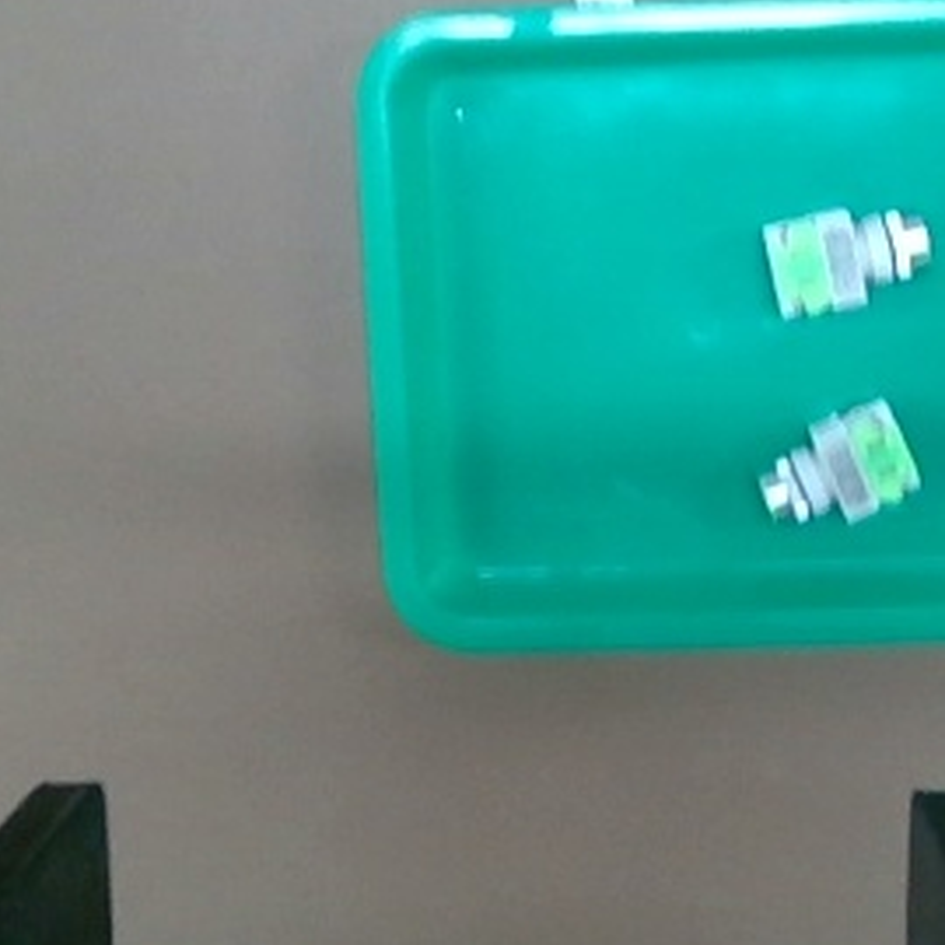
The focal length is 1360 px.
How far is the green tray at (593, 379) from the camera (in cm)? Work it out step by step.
Real span ≈ 26.0 cm
Edges: (773, 1), (793, 641)
Span in pixels = √((793 - 773)² + (641 - 1)²) = 640 px
Depth = focal length × real span / span in pixels = 1360 × 26.0 / 640 = 55.2 cm
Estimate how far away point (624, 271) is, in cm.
57.4
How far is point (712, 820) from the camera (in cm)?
60.0
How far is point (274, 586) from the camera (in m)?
0.595
